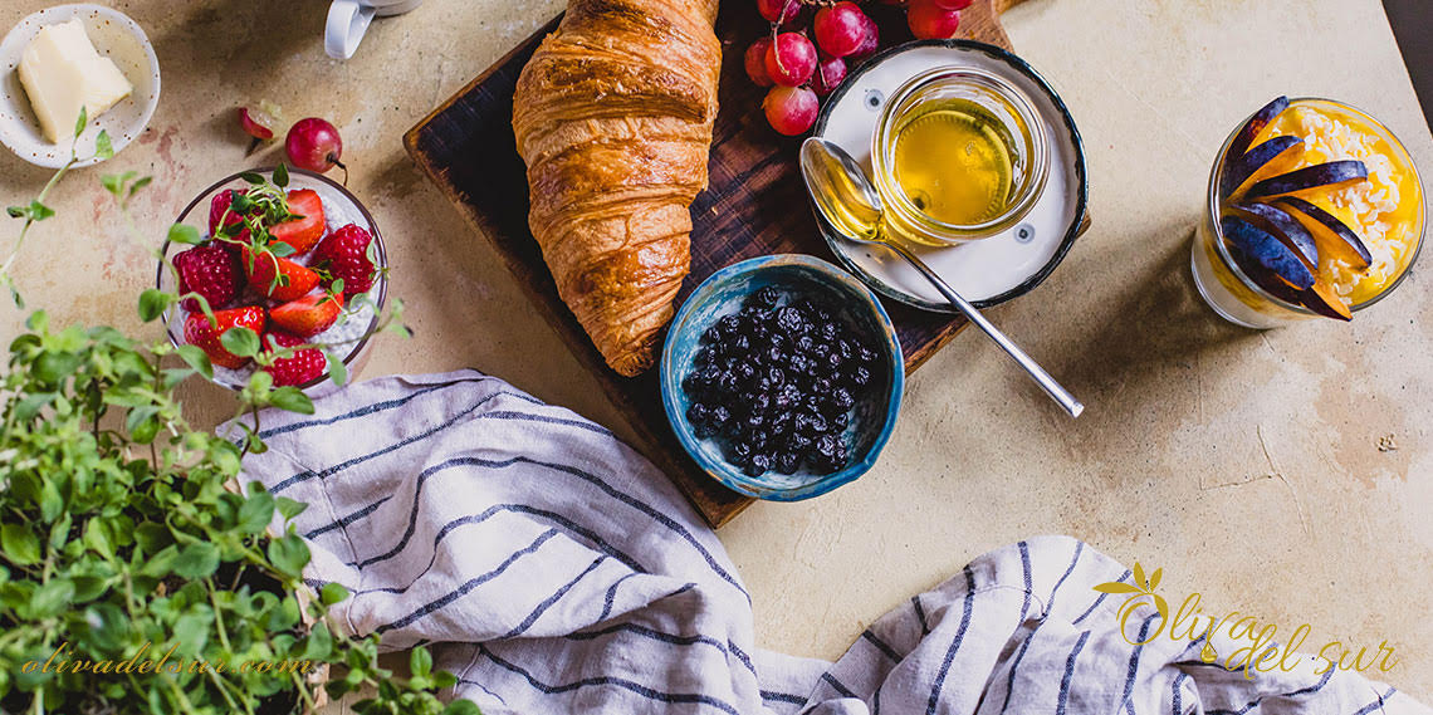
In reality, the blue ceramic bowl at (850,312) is 91 mm wide.
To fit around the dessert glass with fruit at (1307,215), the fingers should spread 81 mm.
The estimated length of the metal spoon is 142 mm.
